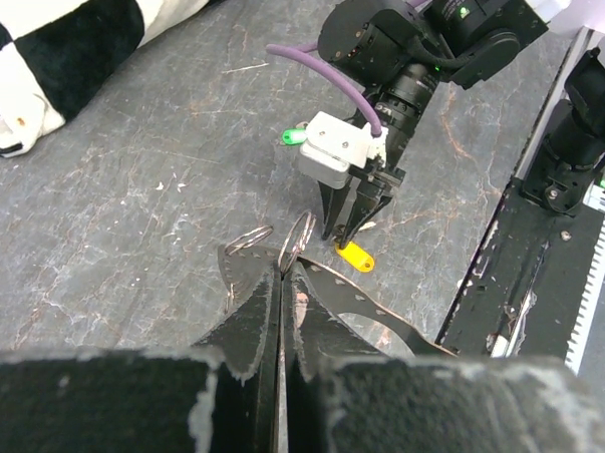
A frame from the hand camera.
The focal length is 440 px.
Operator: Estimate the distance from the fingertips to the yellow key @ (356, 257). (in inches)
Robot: Around 13.2 in, I'd say.
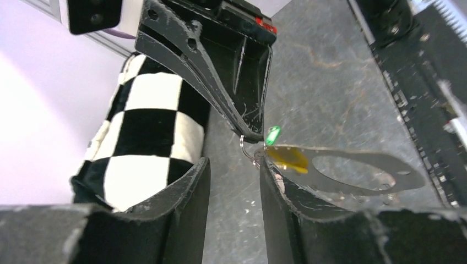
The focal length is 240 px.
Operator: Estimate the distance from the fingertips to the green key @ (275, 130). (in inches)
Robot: Around 17.2 in, I'd say.
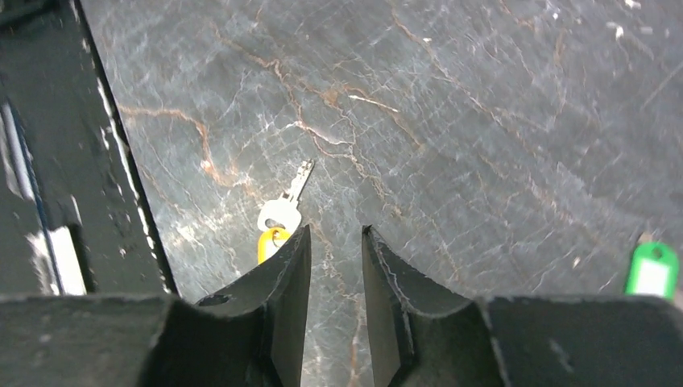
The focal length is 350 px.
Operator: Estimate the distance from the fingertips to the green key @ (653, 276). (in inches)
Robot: Around 7.4 in, I'd say.
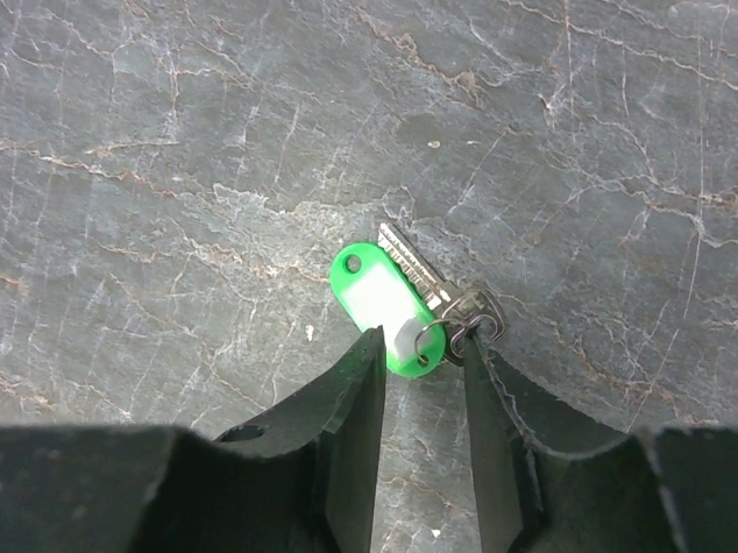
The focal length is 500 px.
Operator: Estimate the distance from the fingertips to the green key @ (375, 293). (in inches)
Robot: Around 1.0 in, I'd say.
